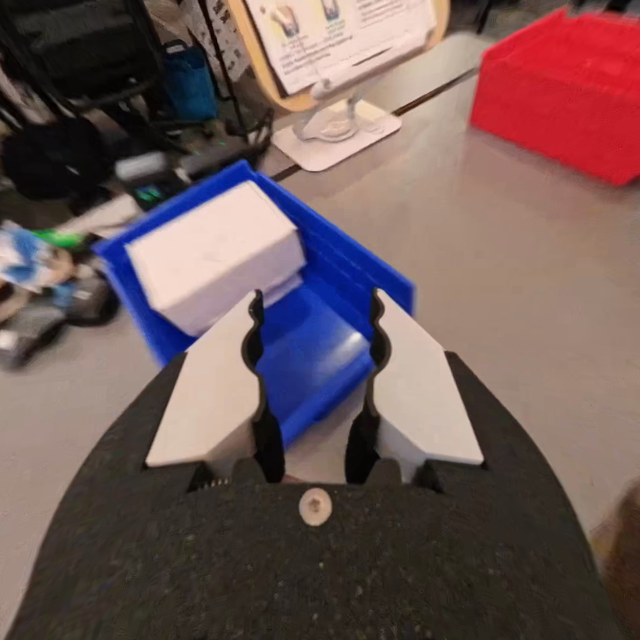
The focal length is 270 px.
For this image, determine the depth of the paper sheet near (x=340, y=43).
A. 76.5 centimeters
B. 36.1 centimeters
B. 36.1 centimeters
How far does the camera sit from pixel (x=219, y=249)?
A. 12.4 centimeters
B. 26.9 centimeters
B. 26.9 centimeters
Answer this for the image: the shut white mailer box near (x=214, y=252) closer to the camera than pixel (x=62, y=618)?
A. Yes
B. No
B. No
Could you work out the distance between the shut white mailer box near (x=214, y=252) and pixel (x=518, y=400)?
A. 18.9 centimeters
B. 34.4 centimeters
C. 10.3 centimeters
B. 34.4 centimeters
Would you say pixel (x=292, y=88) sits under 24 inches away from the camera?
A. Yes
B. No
A. Yes
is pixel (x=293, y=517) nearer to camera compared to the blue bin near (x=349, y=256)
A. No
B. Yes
B. Yes
